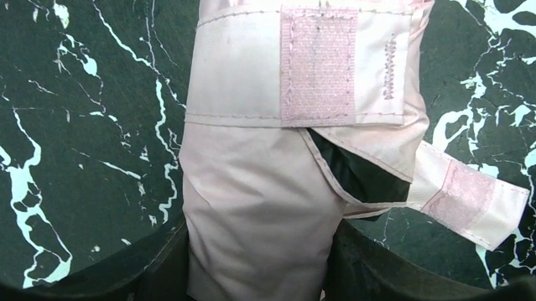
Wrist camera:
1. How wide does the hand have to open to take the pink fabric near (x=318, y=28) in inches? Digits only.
0.7
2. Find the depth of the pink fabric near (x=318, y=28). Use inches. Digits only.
3.5
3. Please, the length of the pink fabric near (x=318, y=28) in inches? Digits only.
1.2
